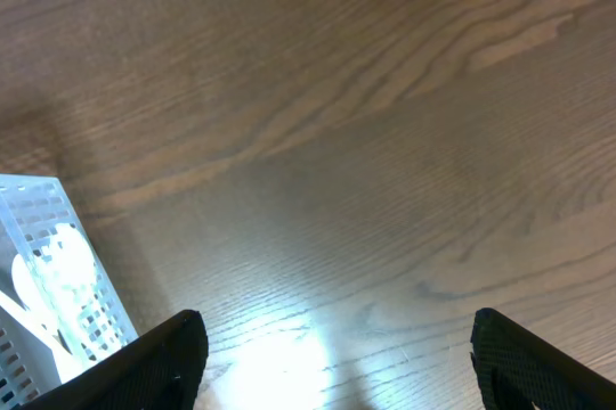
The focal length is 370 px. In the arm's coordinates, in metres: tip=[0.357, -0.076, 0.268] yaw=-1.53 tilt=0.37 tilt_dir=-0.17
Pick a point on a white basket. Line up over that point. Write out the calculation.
White basket: pixel (27, 228)
Going straight down, the gripper lands at: (310, 219)
Offset right in the image: about -0.219 m
Offset up in the image: about 0.001 m
Image right, in the arm's axes = (cos(yaw), sin(yaw)) = (cos(-1.53), sin(-1.53)) = (0.041, -0.999)
Image up, in the arm's axes = (-sin(yaw), cos(yaw)) = (0.999, 0.041)
Move = offset right * image right + offset up * image up = -0.219 * (0.041, -0.999) + 0.001 * (0.999, 0.041) = (-0.008, 0.219) m
Target = tip + move = (0.357, -0.076) + (-0.008, 0.219) = (0.349, 0.143) m
Length of the move = sqrt((-0.008)^2 + 0.219^2) = 0.219 m
Already lined up (within 0.02 m)? 0.219 >= 0.02, so no
